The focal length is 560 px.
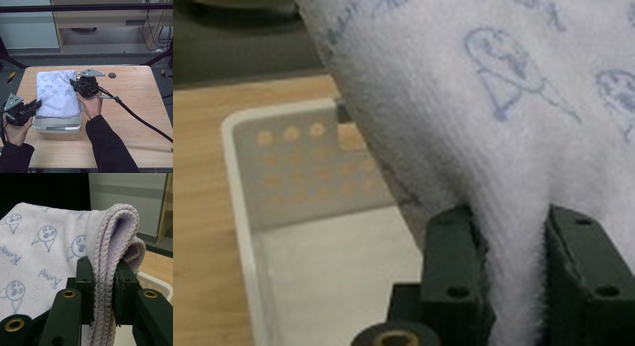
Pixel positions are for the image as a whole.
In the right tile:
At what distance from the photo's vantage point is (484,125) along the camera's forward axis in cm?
9.7

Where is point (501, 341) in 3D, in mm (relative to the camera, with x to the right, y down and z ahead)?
(16, 28, 91)

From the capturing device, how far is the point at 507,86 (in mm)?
104

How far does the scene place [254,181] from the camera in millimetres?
341

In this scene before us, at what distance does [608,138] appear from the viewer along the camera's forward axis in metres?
0.13

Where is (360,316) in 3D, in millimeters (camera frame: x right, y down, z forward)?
(-25, 81, 316)

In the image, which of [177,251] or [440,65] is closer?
[440,65]

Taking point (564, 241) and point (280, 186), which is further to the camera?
point (280, 186)

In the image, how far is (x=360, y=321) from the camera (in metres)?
0.31

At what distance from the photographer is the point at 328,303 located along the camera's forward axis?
0.32 meters

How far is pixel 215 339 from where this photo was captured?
296 millimetres

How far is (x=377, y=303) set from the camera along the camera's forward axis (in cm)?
32.3

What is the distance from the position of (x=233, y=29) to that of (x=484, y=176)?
1.85 m

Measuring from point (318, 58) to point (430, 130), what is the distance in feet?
5.46

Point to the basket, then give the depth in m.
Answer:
(295, 261), 0.345 m

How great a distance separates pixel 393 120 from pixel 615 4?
0.10 m

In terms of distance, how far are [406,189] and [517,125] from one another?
0.03 meters

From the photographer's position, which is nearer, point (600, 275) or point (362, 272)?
point (600, 275)
